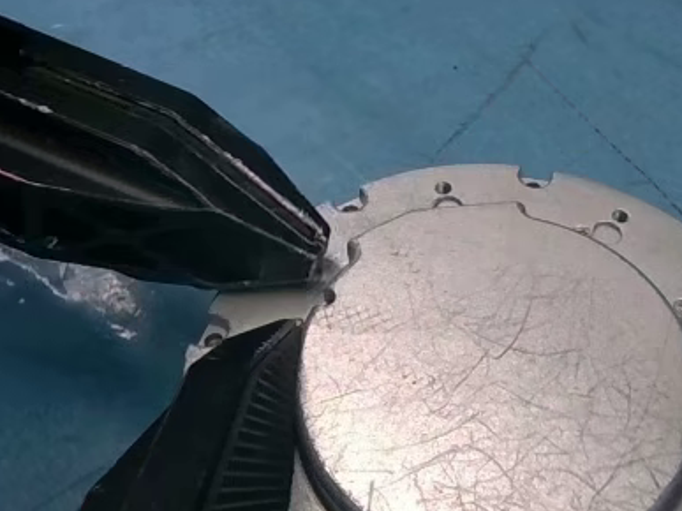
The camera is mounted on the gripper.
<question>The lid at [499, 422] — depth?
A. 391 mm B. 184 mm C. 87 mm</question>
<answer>C</answer>
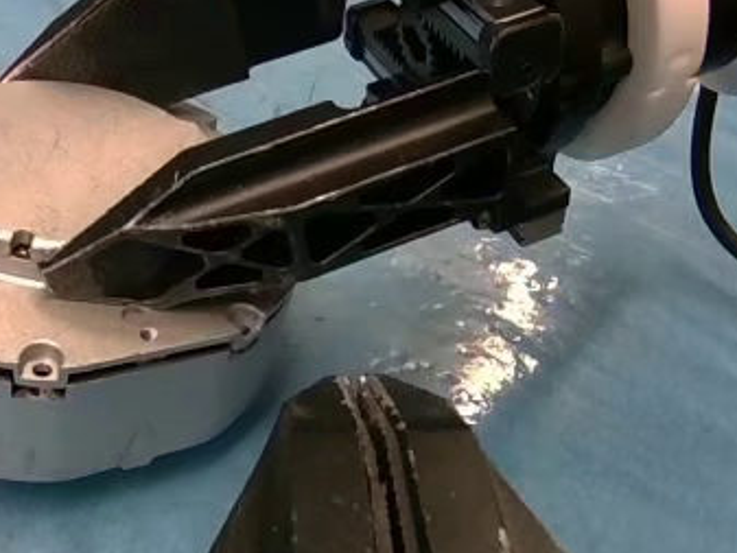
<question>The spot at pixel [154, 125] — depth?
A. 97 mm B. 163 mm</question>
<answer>B</answer>
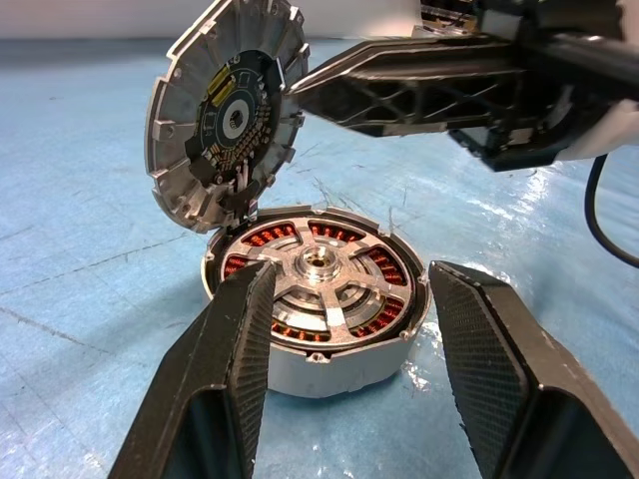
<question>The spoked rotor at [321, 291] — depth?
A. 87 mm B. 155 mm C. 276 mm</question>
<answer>B</answer>
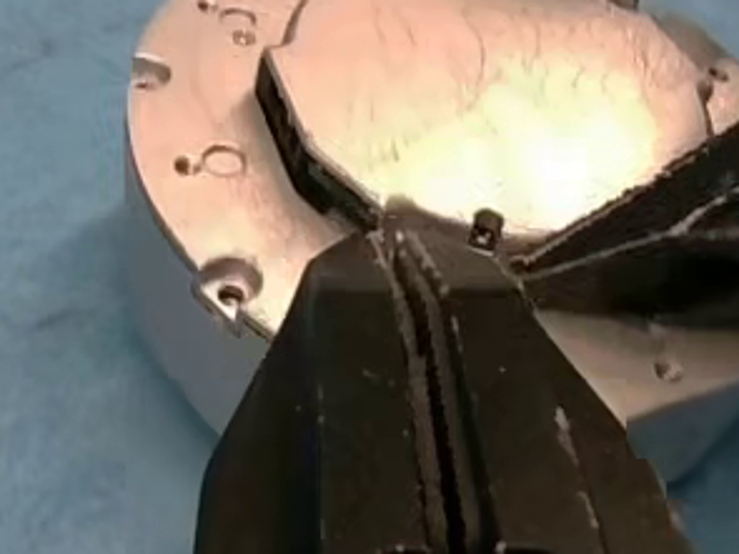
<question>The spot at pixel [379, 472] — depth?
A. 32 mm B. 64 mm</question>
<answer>B</answer>
